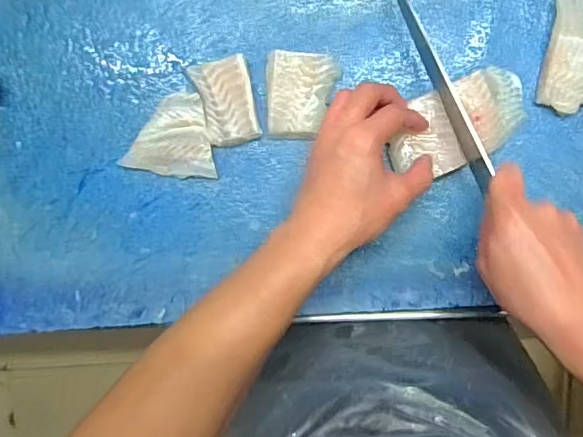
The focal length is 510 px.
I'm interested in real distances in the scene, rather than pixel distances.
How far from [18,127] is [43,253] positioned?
0.352ft

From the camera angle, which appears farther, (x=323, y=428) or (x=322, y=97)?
(x=322, y=97)

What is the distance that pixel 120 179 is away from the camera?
18.76 inches

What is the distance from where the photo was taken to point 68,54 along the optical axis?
46.4cm

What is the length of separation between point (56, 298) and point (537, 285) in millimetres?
396

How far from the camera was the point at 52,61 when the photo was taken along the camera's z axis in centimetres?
46.6

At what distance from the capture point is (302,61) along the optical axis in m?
0.434

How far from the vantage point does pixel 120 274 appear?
0.484 m

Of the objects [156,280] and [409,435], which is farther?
[156,280]

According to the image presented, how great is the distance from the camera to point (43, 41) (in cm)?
46.3

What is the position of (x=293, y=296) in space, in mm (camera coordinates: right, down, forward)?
(4, 55, 370)

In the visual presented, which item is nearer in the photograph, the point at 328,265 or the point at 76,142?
the point at 328,265

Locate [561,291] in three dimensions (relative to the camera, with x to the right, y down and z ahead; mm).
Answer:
(183, 50, 324)

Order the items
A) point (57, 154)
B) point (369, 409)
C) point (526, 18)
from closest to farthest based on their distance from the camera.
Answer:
point (369, 409) < point (526, 18) < point (57, 154)

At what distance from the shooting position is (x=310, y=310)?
0.462m

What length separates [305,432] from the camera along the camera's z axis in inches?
15.29

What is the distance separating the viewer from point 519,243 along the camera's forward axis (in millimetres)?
342

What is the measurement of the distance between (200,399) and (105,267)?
19.0cm

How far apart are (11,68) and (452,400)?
443 millimetres

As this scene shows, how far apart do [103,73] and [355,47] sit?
214mm

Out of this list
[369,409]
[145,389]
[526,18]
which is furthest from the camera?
[526,18]

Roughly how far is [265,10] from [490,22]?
7.86 inches

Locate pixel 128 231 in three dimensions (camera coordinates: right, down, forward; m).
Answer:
(-0.137, 0.011, 0.483)
